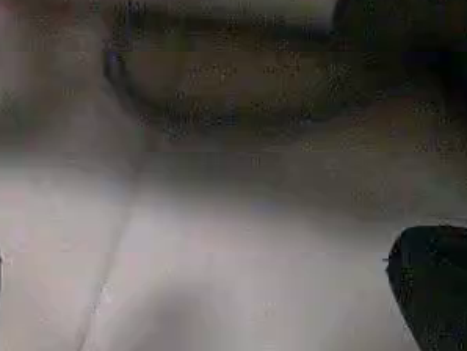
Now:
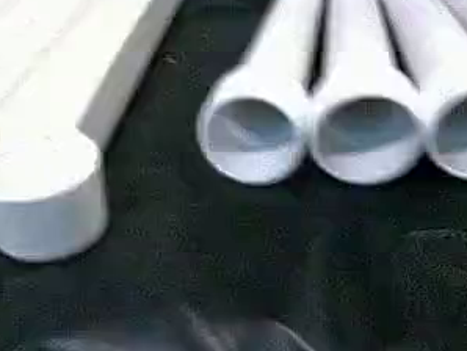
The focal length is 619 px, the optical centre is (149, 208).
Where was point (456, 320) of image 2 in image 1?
on the gripper
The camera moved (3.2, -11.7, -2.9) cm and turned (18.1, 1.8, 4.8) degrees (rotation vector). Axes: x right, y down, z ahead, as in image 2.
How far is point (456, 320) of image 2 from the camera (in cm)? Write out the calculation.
Match in image 1: it moves with the camera, so can't triangulate
Depth ≈ 8.3 cm
